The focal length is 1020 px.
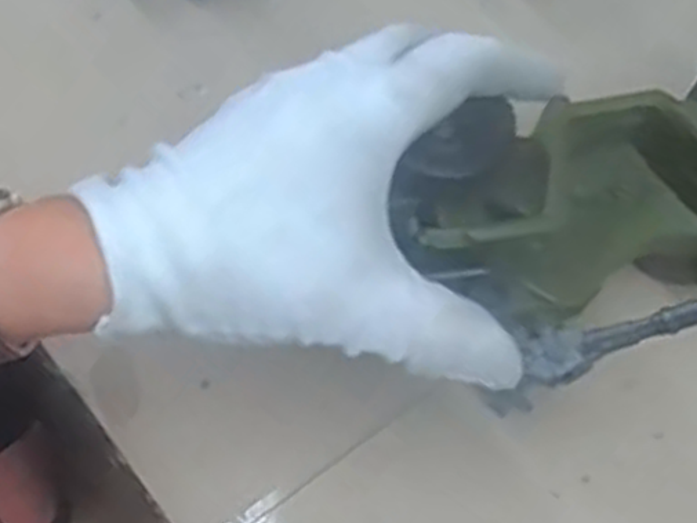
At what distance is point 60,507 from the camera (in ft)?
3.193

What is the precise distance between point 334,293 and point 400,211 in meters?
0.046

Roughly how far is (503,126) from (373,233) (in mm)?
69

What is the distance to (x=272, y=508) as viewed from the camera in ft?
1.176

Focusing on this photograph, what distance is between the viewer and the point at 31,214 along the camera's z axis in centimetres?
28.5

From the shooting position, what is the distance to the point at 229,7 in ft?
1.406

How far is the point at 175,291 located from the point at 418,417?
129 millimetres

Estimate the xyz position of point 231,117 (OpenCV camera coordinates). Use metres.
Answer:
(-0.037, -0.043, 0.310)

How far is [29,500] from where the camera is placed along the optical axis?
3.124 ft

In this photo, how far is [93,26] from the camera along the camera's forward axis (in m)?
0.423

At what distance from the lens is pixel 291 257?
0.285 m

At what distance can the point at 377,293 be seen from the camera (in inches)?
11.49

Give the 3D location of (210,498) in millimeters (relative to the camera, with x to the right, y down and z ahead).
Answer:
(-50, 85, 355)

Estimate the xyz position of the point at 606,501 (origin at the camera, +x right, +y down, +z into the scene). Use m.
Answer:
(0.090, 0.086, 0.369)

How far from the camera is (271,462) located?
1.197ft
